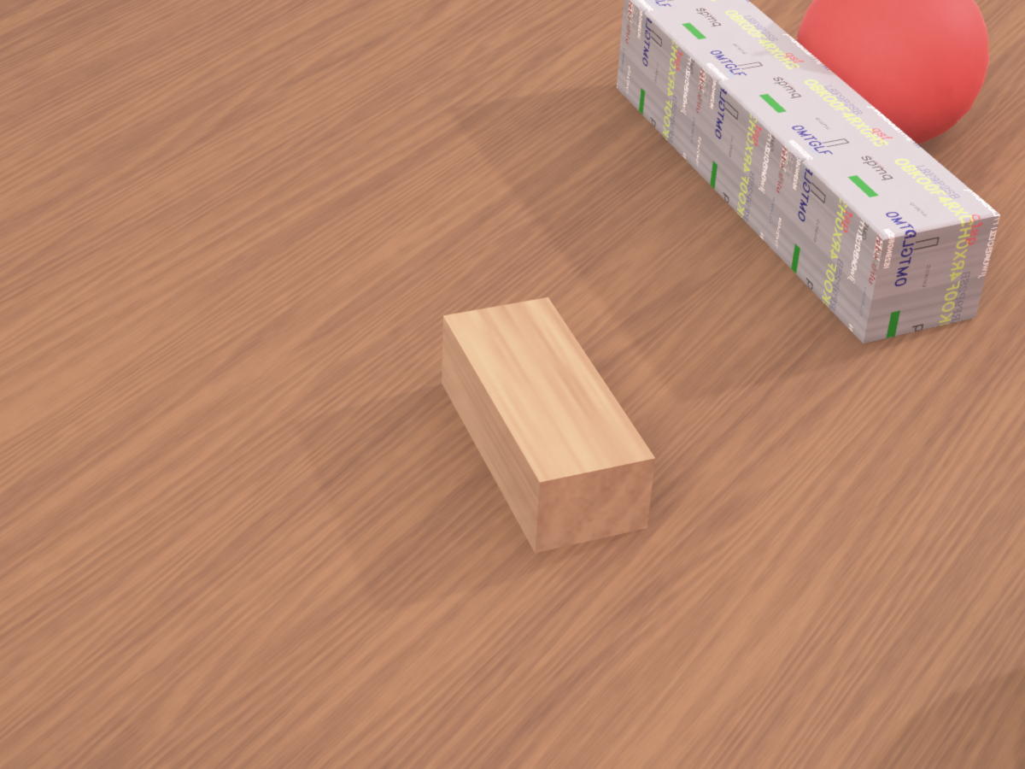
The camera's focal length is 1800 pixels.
How far does the box at (809, 165) sit from the block at (546, 425)?
Answer: 148 mm
Between the surface at (110, 107) and the block at (546, 425), which is at greater depth?
Answer: the surface at (110, 107)
Going by depth from the camera, is the surface at (540, 439) the nearer one relative to the box at (809, 165)? Yes or no?
Answer: yes
